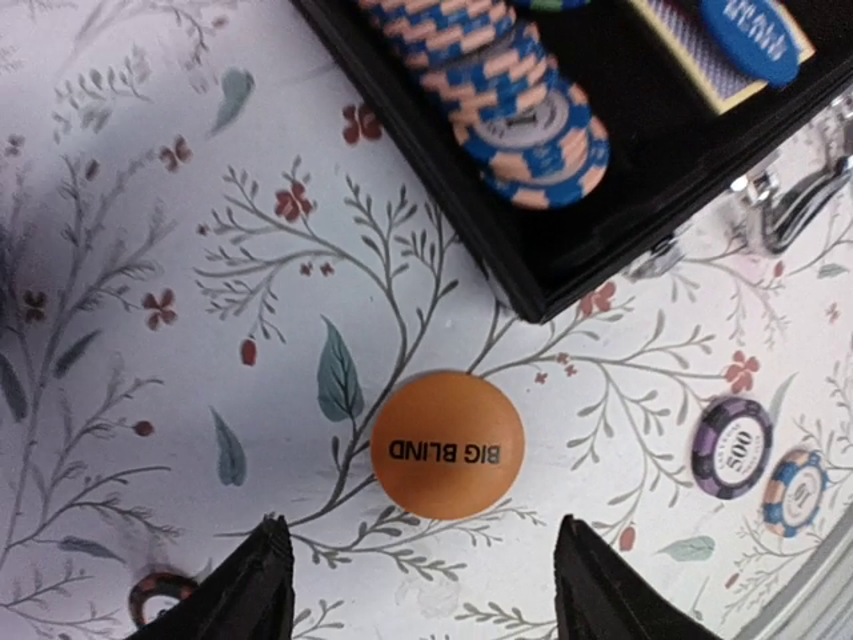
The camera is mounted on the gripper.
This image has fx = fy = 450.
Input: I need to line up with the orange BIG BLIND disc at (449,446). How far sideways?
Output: right 0.8 centimetres
